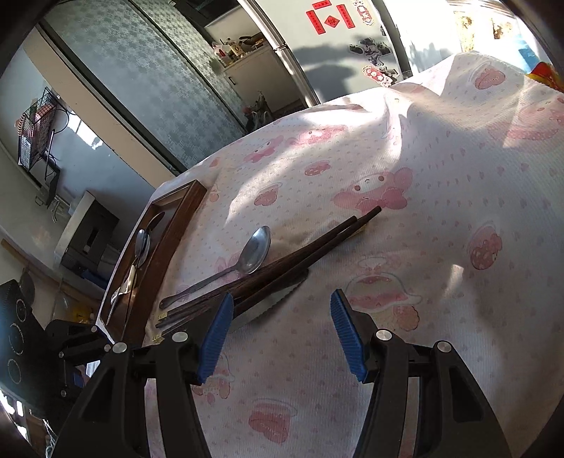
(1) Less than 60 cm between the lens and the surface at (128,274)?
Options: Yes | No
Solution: Yes
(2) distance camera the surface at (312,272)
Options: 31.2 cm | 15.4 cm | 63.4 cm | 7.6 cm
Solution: 15.4 cm
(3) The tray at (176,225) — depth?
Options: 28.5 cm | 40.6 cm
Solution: 28.5 cm
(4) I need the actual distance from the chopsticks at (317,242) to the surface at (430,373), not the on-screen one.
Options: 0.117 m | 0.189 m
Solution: 0.117 m
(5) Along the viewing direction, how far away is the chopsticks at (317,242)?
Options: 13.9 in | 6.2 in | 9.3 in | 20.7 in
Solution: 6.2 in
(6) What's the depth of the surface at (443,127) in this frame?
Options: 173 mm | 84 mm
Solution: 84 mm
